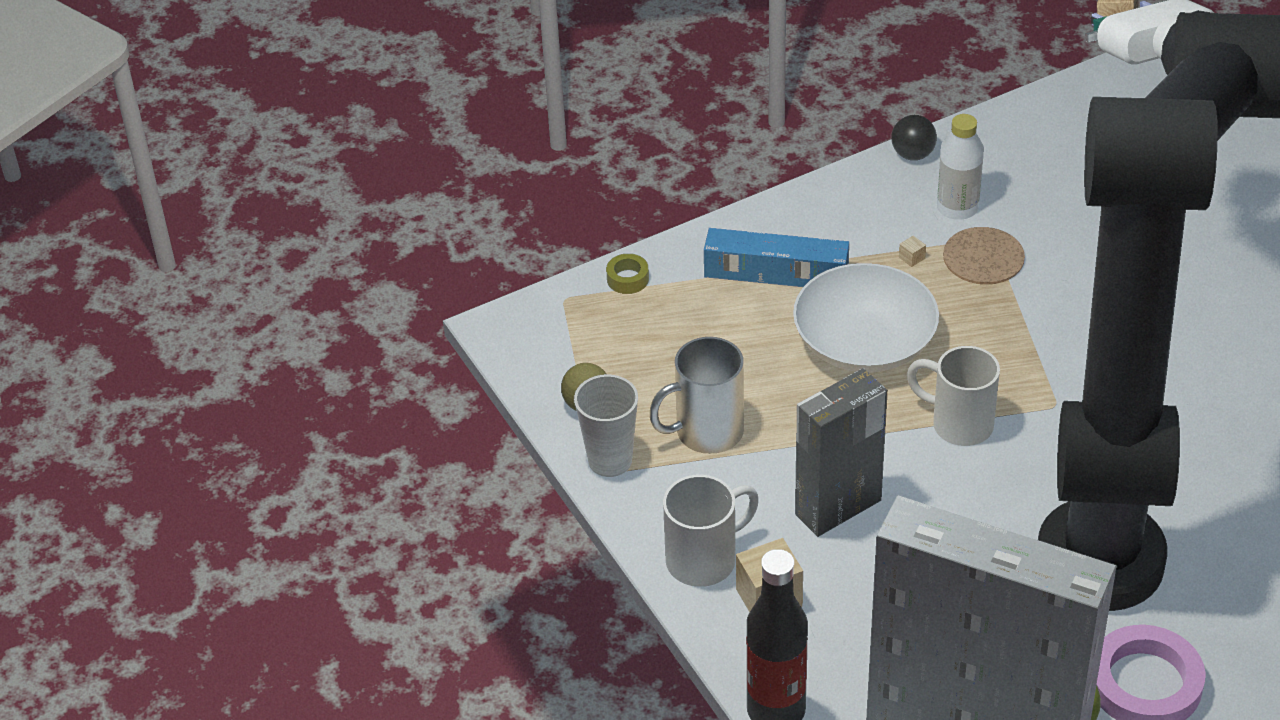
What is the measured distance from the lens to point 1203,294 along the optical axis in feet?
9.333

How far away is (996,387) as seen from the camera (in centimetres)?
264.8

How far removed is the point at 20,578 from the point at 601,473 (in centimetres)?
123.4

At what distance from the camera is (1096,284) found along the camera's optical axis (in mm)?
2343

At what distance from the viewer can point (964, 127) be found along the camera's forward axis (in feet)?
9.397

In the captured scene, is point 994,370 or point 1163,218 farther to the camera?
point 994,370

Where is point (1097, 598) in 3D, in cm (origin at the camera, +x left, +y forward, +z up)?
(-40.5, 214.0, -21.1)

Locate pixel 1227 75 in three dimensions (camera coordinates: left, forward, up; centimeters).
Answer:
(-57.0, 234.9, 27.6)

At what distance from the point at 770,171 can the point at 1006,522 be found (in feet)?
5.189

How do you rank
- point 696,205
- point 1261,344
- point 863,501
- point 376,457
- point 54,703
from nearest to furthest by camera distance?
1. point 863,501
2. point 1261,344
3. point 54,703
4. point 376,457
5. point 696,205

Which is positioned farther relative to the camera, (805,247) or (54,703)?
(54,703)

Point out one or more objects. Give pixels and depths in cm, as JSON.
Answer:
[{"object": "block", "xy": [912, 251], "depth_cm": 287.9}]

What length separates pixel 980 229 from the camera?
292.9 cm

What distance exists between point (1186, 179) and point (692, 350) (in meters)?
0.646

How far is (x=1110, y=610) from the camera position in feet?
8.258

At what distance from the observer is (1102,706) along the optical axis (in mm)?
2434

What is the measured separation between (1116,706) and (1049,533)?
0.219 meters

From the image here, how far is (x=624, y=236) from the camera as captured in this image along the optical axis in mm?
4003
